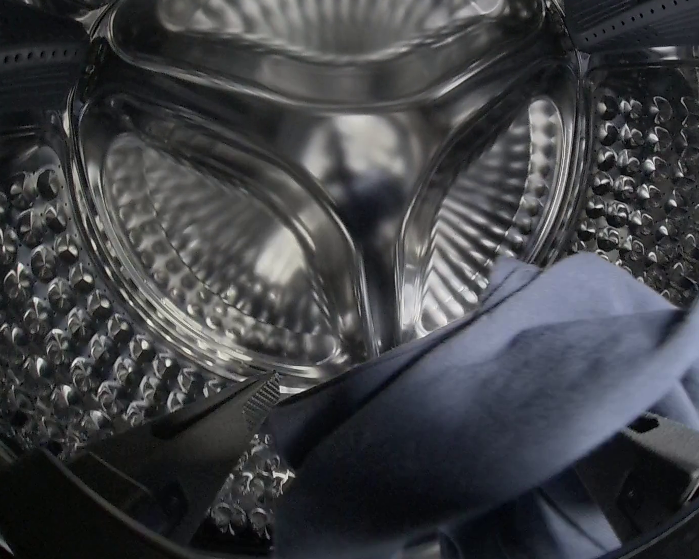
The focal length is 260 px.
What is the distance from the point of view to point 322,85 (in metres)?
0.15

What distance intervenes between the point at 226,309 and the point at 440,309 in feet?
0.71

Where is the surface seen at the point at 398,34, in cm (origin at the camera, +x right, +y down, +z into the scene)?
(2.8, -17.2, 13.5)

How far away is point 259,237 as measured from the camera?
211 mm

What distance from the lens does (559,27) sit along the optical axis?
0.12 metres

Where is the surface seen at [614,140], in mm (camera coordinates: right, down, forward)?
(252, -128, 148)

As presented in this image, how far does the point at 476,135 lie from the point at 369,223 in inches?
4.52

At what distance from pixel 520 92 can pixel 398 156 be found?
13.9 centimetres

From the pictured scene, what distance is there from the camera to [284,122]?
161 millimetres

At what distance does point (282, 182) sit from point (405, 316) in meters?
0.17

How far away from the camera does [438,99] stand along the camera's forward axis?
156mm

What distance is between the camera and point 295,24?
0.429ft

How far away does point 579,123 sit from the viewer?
0.578 ft

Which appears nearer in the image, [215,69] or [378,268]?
[215,69]

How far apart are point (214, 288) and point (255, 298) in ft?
0.13

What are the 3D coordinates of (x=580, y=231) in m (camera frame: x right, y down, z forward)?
(0.247, -0.045, 0.213)

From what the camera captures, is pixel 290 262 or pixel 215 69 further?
pixel 290 262

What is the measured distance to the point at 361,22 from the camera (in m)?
0.13

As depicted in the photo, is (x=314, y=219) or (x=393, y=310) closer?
(x=314, y=219)

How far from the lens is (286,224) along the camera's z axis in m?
0.20

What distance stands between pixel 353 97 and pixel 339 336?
21.2cm
